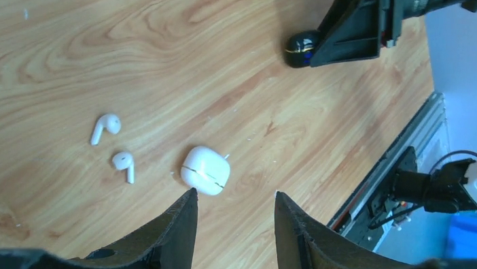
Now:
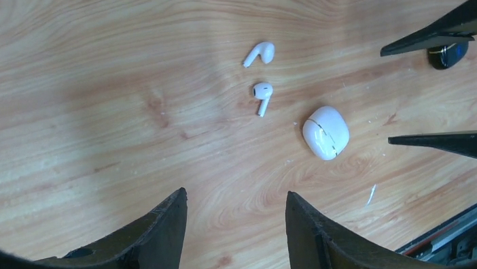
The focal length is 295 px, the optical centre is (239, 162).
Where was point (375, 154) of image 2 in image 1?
[266, 164]
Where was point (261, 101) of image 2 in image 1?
[126, 169]
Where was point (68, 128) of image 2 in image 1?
out of view
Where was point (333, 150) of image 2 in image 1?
[217, 185]
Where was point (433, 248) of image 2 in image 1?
[352, 216]
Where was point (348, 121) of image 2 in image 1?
[226, 149]
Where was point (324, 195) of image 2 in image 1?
[229, 221]
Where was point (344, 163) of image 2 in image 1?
[238, 186]
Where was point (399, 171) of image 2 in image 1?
[296, 169]
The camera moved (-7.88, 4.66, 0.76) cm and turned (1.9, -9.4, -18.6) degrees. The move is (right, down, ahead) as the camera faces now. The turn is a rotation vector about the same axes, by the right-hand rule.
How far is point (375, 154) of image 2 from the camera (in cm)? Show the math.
In image 1: (266, 164)
Lens distortion: small
With the camera's turn undone = (266, 164) rotated by (-1.9, 9.4, 18.6) degrees = (311, 191)
Disparity in x = 311 - 375 = -64 px
Pixels from centre = 311 - 239 = 72 px
Depth = (focal length * move right - pixels from centre * move ahead) / disparity = (295 * (-7.88) - 72 * 0.76) / (-64) = (-2324.6 - 54.72) / (-64) = -2379.32 / (-64) = 37.2 cm
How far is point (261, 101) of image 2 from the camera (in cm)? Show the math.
In image 1: (126, 169)
Lens distortion: small
With the camera's turn undone = (126, 169) rotated by (-1.9, 9.4, 18.6) degrees = (180, 151)
Disparity in x = 180 - 261 = -81 px
Pixels from centre = 180 - 239 = -59 px
Depth = (focal length * move right - pixels from centre * move ahead) / disparity = (295 * (-7.88) - (-59) * 0.76) / (-81) = (-2324.6 - (-44.84)) / (-81) = -2279.76 / (-81) = 28.1 cm
